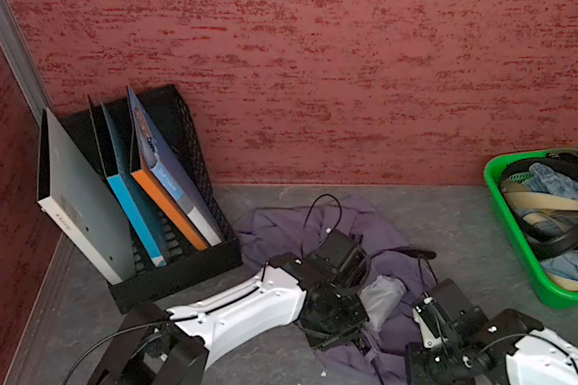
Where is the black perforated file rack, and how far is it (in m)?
(146, 145), 0.880 m
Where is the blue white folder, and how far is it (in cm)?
(157, 151), 85.1 cm
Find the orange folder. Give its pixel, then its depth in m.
(159, 200), 0.896 m
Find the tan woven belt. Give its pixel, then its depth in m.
(512, 190), 1.147 m
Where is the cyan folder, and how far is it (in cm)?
(135, 199), 86.4 cm
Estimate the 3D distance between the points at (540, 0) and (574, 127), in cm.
32.5
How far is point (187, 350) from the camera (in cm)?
49.7
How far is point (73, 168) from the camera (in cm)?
95.5
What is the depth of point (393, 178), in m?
1.25
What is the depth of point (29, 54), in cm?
99.8
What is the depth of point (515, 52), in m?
1.00
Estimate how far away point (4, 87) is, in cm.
97.2
